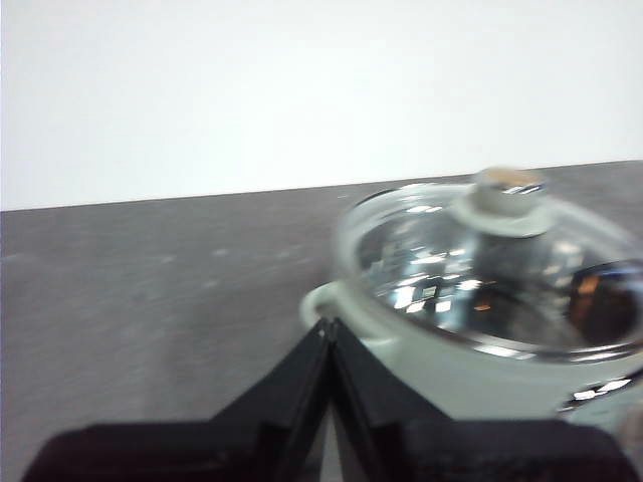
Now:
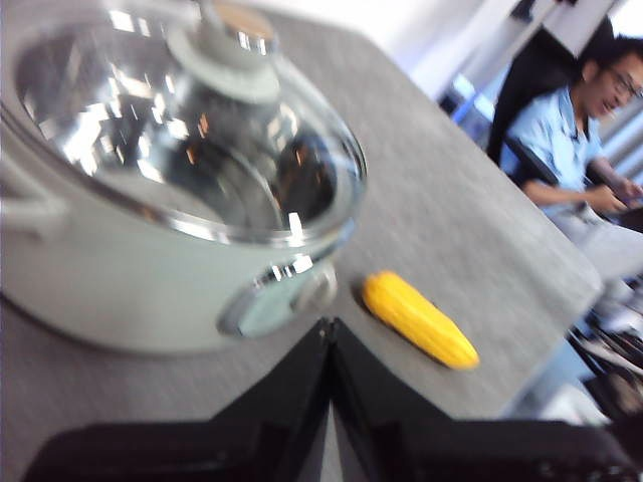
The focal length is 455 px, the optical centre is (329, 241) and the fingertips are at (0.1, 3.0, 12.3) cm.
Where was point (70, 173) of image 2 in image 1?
[397, 316]
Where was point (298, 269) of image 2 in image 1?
[611, 388]
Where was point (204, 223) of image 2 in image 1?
[504, 343]
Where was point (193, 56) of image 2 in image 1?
[472, 215]
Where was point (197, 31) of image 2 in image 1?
[474, 196]
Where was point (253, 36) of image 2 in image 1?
[525, 186]
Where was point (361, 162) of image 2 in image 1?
out of view
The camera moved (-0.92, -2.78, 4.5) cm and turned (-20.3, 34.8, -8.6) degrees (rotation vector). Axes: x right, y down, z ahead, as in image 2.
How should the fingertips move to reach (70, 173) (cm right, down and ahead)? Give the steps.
In image 1: (397, 316)
Lens distortion: small
Without the rotation = (397, 316) rotated by (20.3, -34.8, 8.6) degrees = (101, 134)
Parallax in y = 134 − 173 = -39 px
Pixels from centre = 134 − 241 = -107 px
Depth = (focal length × move down − pixels from centre × move ahead) / parallax = (455 × (-2.78) − (-107) × 4.5) / (-39) = (-1264.9 − (-481.5)) / (-39) = -783.4 / (-39) = 20.1 cm
Right of the camera = (x − centre x) × depth / focal length = (70 − 329) × 20.1 / 455 = -11.4 cm
Down from the camera = (y − centre y) × depth / focal length = (173 − 241) × 20.1 / 455 = -3.0 cm
Offset = (right, down, depth) − fingertips = (-11.4, -3.0, 20.1) − (0.1, 3.0, 12.3) = (-11.5, -6.0, 7.8) cm
Between the fingers? no
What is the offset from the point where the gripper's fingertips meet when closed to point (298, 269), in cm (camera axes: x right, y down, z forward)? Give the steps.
In image 1: (611, 388)
Lens distortion: small
Without the rotation = (611, 388) rotated by (20.3, -34.8, 8.6) degrees = (290, 224)
Parallax in y = 224 − 269 = -45 px
Pixels from centre = 224 − 241 = -17 px
Depth = (focal length × move down − pixels from centre × move ahead) / parallax = (455 × (-2.78) − (-17) × 4.5) / (-45) = (-1264.9 − (-76.5)) / (-45) = -1188.4 / (-45) = 26.4 cm
Right of the camera = (x − centre x) × depth / focal length = (298 − 329) × 26.4 / 455 = -1.8 cm
Down from the camera = (y − centre y) × depth / focal length = (269 − 241) × 26.4 / 455 = 1.6 cm
Offset = (right, down, depth) − fingertips = (-1.8, 1.6, 26.4) − (0.1, 3.0, 12.3) = (-1.9, -1.4, 14.1) cm
Between the fingers? no
